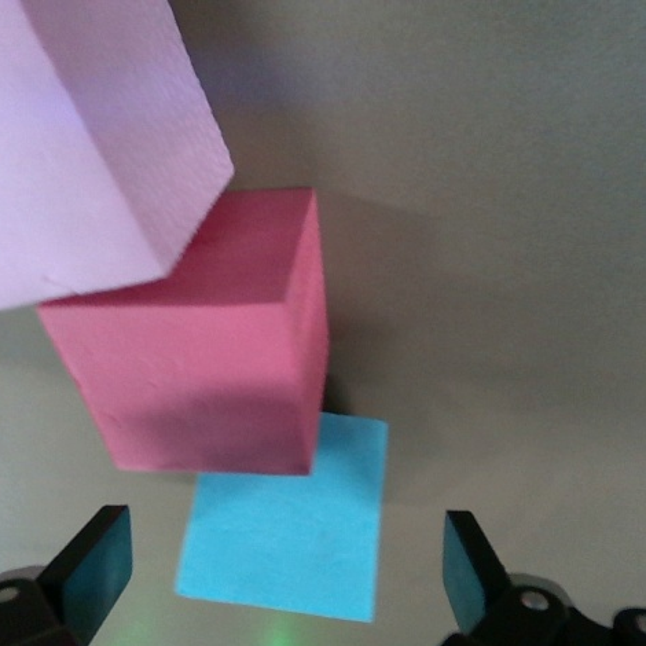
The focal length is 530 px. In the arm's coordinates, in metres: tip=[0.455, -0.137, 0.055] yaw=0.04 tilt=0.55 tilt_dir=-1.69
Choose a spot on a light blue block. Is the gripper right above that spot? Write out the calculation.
Light blue block: at (287, 528)
Spot straight below the gripper: (288, 537)
Gap right in the image ≈ 0.000 m
Gap up in the image ≈ 0.001 m
Image right, in the arm's axes = (cos(yaw), sin(yaw)) = (cos(0.04), sin(0.04)) = (0.999, 0.040)
Image up, in the arm's axes = (-sin(yaw), cos(yaw)) = (-0.040, 0.999)
Move = gap right * image right + gap up * image up = 0.000 * (0.999, 0.040) + 0.001 * (-0.040, 0.999) = (0.000, 0.001) m
Goal = tip + move = (0.455, -0.137) + (0.000, 0.001) = (0.455, -0.136) m
Distance to move = sqrt(0.000^2 + 0.001^2) = 0.001 m
Lined up (within 0.02 m)? 0.001 < 0.02, so yes
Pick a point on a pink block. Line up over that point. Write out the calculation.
Pink block: at (30, 138)
Spot straight below the gripper: (288, 537)
Gap right in the image ≈ -0.040 m
Gap up in the image ≈ 0.121 m
Image right, in the arm's axes = (cos(yaw), sin(yaw)) = (cos(0.04), sin(0.04)) = (0.999, 0.040)
Image up, in the arm's axes = (-sin(yaw), cos(yaw)) = (-0.040, 0.999)
Move = gap right * image right + gap up * image up = -0.040 * (0.999, 0.040) + 0.121 * (-0.040, 0.999) = (-0.045, 0.119) m
Goal = tip + move = (0.455, -0.137) + (-0.045, 0.119) = (0.410, -0.018) m
Distance to move = sqrt((-0.045)^2 + 0.119^2) = 0.127 m
Lined up to begin with (within 0.02 m)? 0.127 >= 0.02, so no
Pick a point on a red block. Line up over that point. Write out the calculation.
Red block: at (201, 351)
Spot straight below the gripper: (288, 537)
Gap right in the image ≈ -0.016 m
Gap up in the image ≈ 0.072 m
Image right, in the arm's axes = (cos(yaw), sin(yaw)) = (cos(0.04), sin(0.04)) = (0.999, 0.040)
Image up, in the arm's axes = (-sin(yaw), cos(yaw)) = (-0.040, 0.999)
Move = gap right * image right + gap up * image up = -0.016 * (0.999, 0.040) + 0.072 * (-0.040, 0.999) = (-0.019, 0.071) m
Goal = tip + move = (0.455, -0.137) + (-0.019, 0.071) = (0.436, -0.066) m
Distance to move = sqrt((-0.019)^2 + 0.071^2) = 0.073 m
Lined up to begin with (within 0.02 m)? 0.073 >= 0.02, so no
